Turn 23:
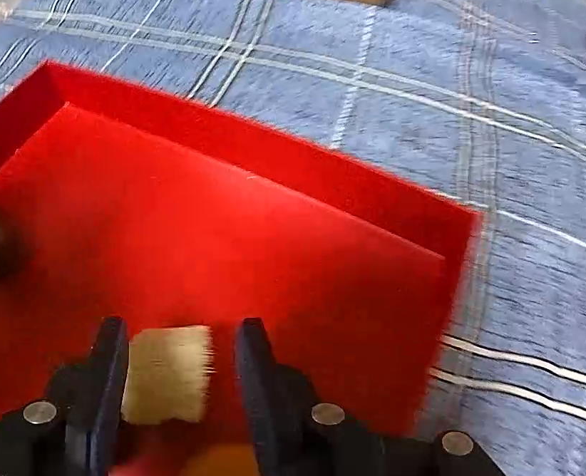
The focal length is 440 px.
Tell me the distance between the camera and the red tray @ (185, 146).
20.6 centimetres.
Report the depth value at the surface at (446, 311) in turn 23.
14.5 centimetres.
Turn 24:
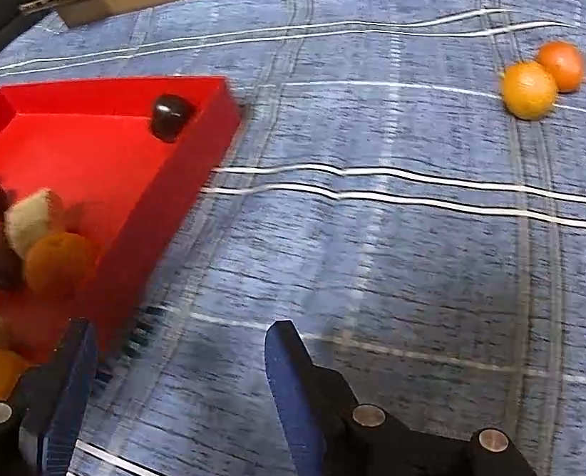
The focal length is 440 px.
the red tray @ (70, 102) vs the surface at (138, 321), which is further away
The red tray @ (70, 102).
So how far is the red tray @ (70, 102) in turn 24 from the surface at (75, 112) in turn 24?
0.9 centimetres.
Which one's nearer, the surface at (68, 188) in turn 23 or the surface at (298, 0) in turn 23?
The surface at (68, 188) in turn 23.
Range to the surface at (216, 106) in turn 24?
21.9 centimetres.
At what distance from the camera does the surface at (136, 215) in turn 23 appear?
18.7 centimetres.
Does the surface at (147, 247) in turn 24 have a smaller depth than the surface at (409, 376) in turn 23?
No.
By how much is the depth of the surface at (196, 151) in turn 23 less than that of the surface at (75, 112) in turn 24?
8.3 centimetres.
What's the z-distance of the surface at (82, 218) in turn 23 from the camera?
18.4 centimetres.
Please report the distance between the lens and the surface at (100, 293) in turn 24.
16.4 centimetres.
